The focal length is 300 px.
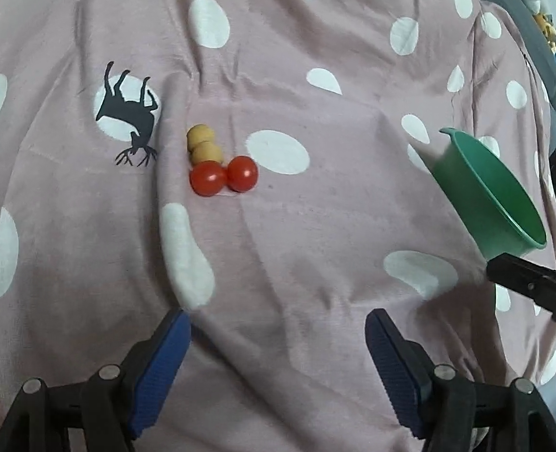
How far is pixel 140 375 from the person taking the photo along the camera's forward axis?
0.070 meters

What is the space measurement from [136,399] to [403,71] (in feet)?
1.847

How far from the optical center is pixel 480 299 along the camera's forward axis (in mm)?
223

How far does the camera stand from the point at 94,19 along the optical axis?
0.192m

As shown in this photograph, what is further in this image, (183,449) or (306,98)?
(306,98)

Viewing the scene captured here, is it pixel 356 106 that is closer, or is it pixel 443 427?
pixel 443 427

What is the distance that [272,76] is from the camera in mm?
333

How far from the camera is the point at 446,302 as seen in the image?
214mm

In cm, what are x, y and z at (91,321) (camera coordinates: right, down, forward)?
(-10.6, 5.3, 13.6)

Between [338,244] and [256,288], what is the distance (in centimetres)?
9.9

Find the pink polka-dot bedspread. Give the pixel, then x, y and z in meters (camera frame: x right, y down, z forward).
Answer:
(329, 259), at (0.039, 0.025, 0.222)

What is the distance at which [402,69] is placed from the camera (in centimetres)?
44.0

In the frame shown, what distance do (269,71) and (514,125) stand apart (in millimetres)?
577

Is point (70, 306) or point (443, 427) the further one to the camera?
point (70, 306)

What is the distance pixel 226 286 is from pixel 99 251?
8.7cm

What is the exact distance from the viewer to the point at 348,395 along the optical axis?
0.492ft

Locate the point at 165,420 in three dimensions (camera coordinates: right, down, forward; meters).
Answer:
(-0.058, 0.099, 0.118)

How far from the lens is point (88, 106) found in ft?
0.675
